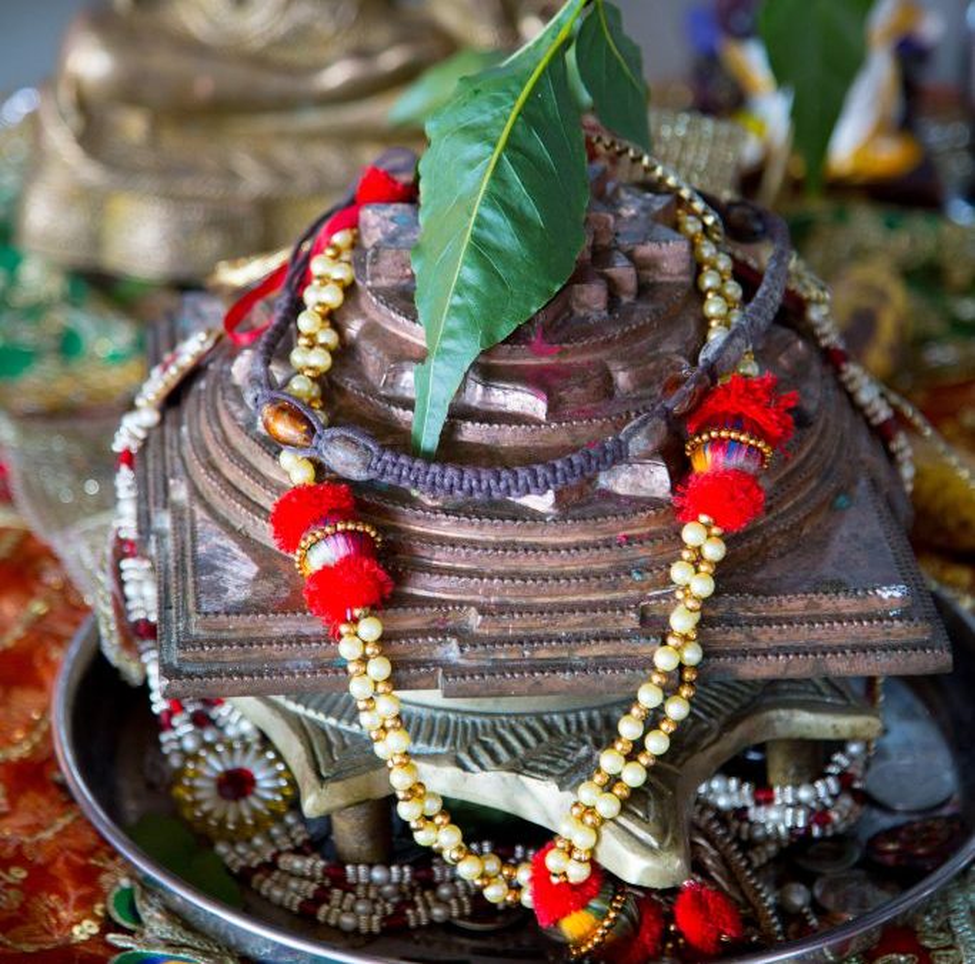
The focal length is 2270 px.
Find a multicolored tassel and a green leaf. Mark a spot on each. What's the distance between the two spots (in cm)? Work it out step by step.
Multicolored tassel: at (734, 450), depth ≈ 33.3 cm
Green leaf: at (440, 84), depth ≈ 44.0 cm
Difference in the image plane ≈ 8.5 cm
Depth difference = 44.0 - 33.3 = 10.7 cm
Total distance = sqrt(difference in the image plane^2 + depth difference^2) = sqrt(8.5^2 + 10.7^2) = 13.7 cm
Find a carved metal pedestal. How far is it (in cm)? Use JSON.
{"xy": [554, 754], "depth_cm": 34.2}
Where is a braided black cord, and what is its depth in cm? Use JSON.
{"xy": [506, 480], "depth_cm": 32.6}
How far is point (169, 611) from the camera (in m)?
0.33
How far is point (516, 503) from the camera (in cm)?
33.5
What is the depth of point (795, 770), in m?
0.37
